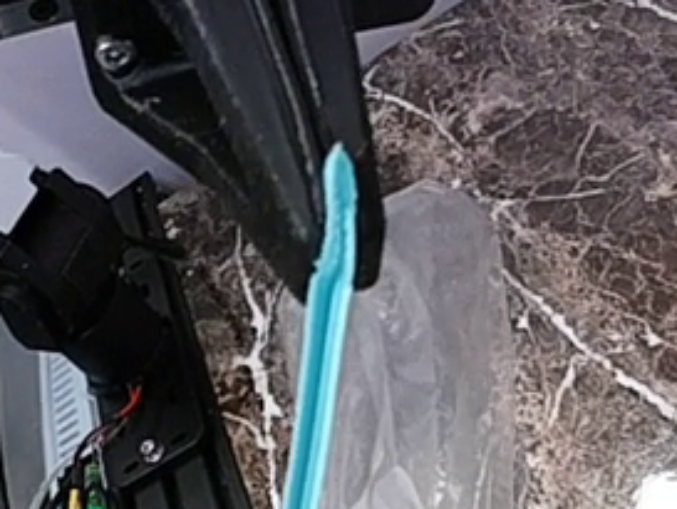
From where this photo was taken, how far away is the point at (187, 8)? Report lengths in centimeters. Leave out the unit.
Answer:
9.7
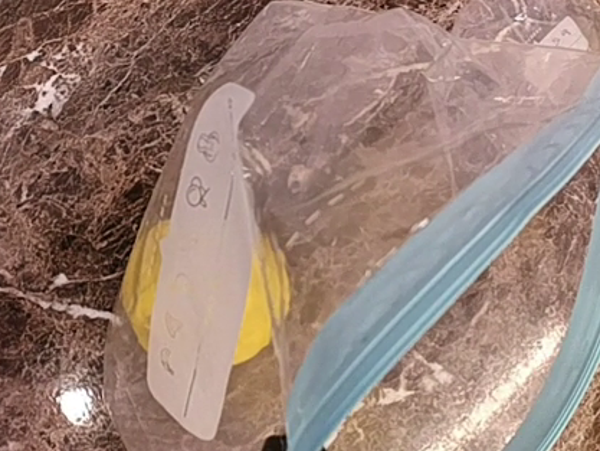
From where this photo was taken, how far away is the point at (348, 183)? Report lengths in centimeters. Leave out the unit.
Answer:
27.8
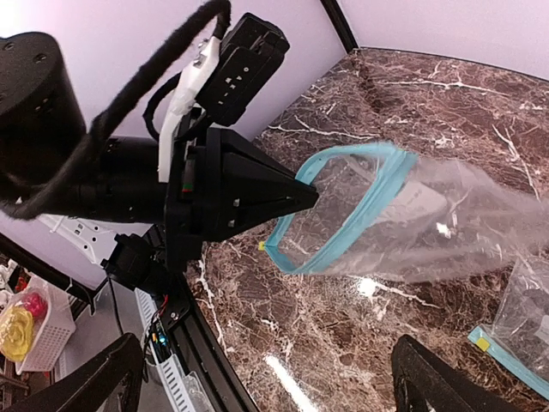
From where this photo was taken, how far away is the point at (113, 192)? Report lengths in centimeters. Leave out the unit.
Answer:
15.5
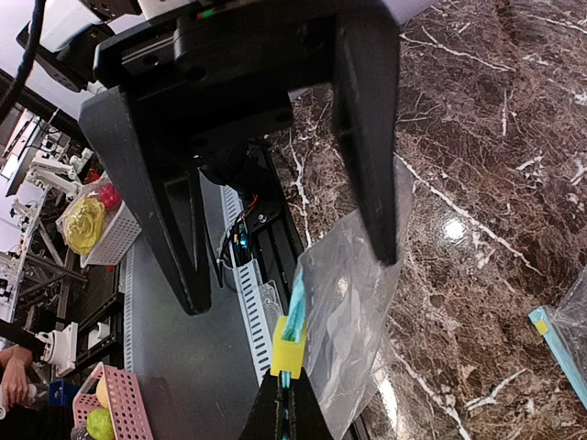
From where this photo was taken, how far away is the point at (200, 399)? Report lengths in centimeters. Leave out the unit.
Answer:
43.2
